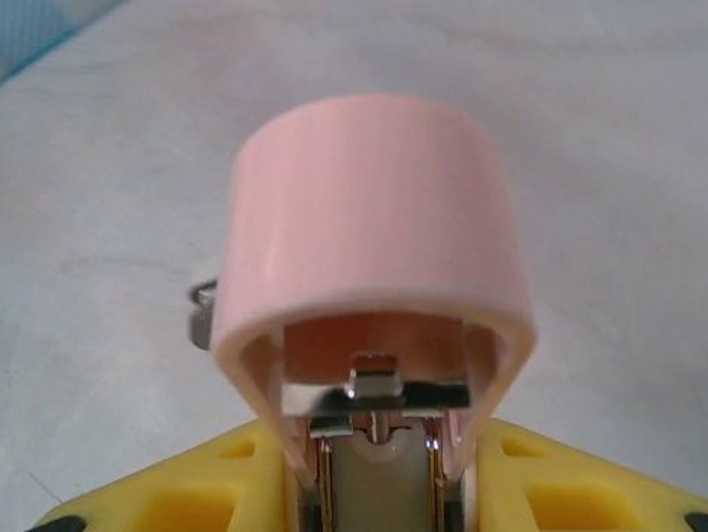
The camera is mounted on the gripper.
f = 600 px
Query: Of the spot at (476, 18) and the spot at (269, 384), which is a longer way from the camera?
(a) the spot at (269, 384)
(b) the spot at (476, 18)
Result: (b) the spot at (476, 18)
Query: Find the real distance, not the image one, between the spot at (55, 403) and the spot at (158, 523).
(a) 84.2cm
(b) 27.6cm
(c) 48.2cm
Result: (b) 27.6cm
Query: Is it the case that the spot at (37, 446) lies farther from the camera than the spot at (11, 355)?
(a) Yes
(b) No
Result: (b) No
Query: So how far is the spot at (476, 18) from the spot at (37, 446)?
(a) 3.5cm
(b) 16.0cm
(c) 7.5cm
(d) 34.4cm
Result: (d) 34.4cm
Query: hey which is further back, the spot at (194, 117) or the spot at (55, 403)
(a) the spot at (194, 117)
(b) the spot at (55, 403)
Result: (a) the spot at (194, 117)
